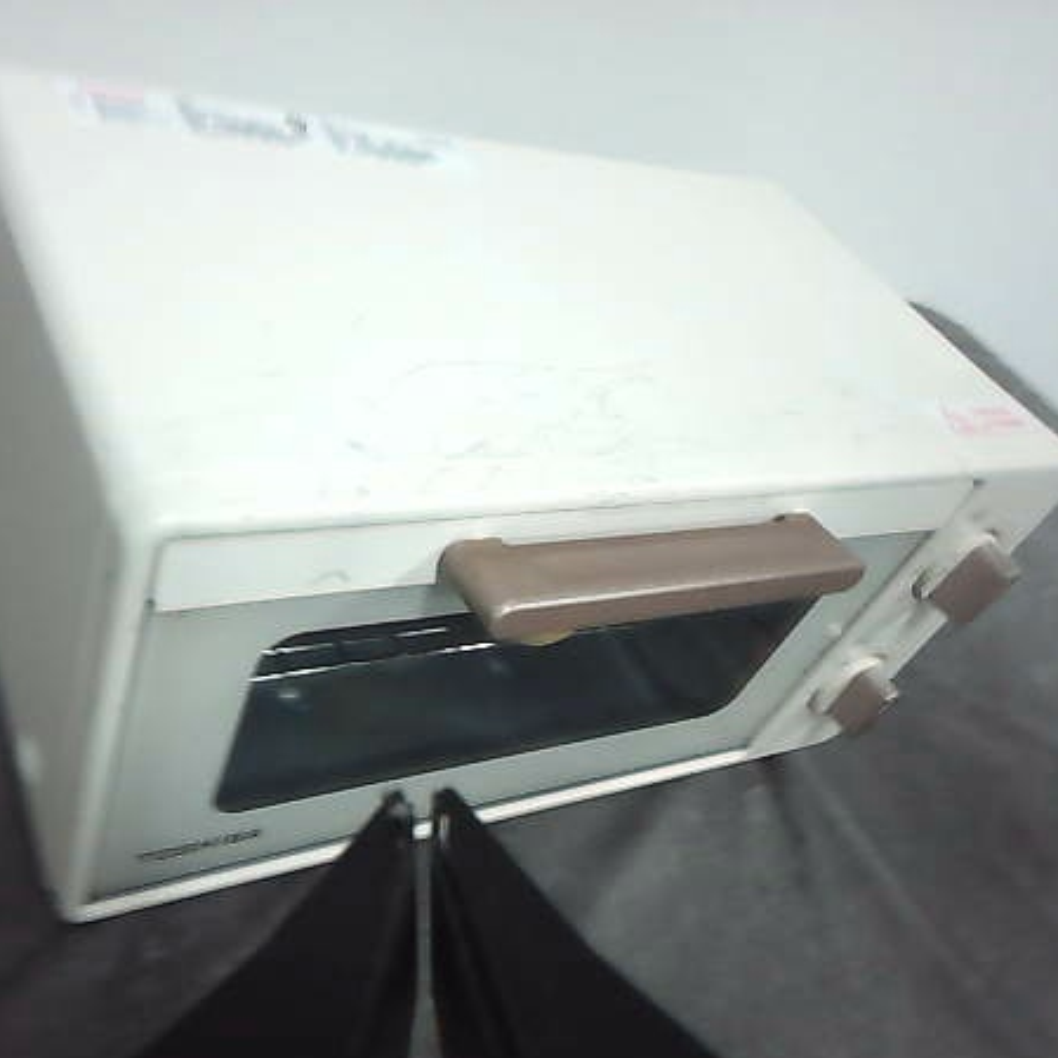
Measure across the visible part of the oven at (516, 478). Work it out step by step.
Physical size ≈ 28.0 cm
Edge pixels: (434, 137), (594, 796)
Size in pixels = sqrt((594 - 434)^2 + (796 - 137)^2) = 678 px
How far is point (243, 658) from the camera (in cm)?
27.8
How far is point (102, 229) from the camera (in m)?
0.30
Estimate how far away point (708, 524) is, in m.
0.32
